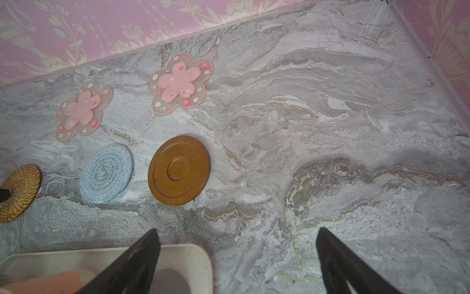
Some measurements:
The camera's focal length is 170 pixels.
the wooden disc seen at <180, 163> forward distance from tips along the approach axis: 18 cm
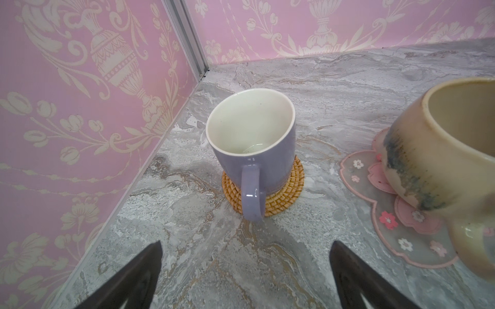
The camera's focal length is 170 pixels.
the beige mug seen at <437, 151> forward distance from tips along the approach axis: 4 cm
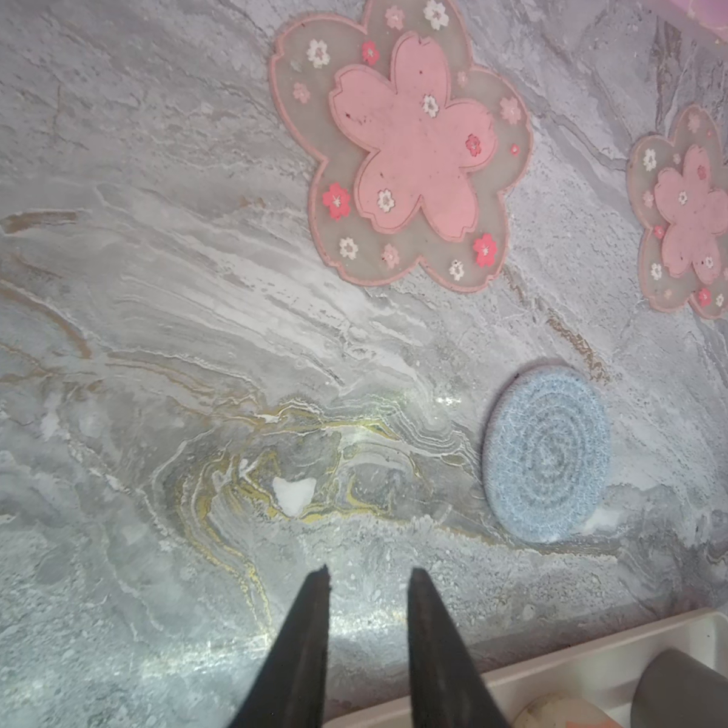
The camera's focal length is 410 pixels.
the flower coaster seen at <412, 125> forward distance from tips along the approach axis: 18 cm
